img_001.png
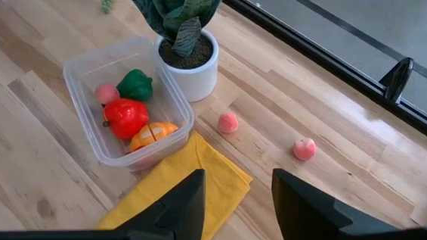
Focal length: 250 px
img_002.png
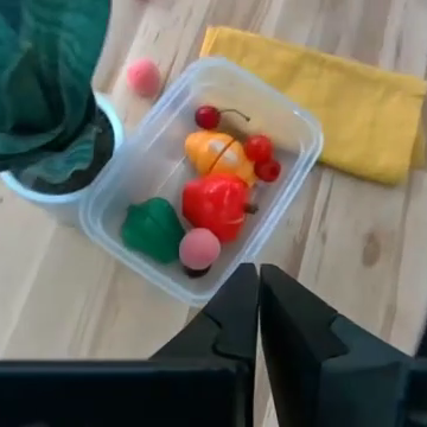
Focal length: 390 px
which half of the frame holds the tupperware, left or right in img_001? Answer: left
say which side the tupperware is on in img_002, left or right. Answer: left
